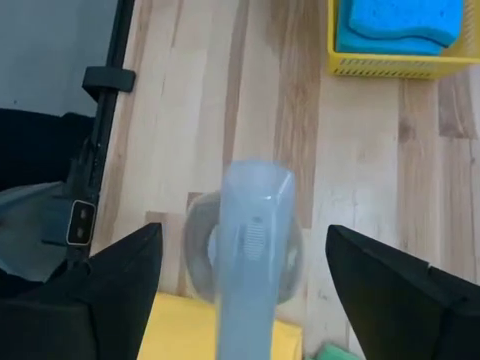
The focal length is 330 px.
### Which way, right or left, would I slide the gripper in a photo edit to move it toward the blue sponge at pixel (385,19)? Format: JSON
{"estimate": "right"}

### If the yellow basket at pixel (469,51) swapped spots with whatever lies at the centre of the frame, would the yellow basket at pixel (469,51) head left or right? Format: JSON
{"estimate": "left"}

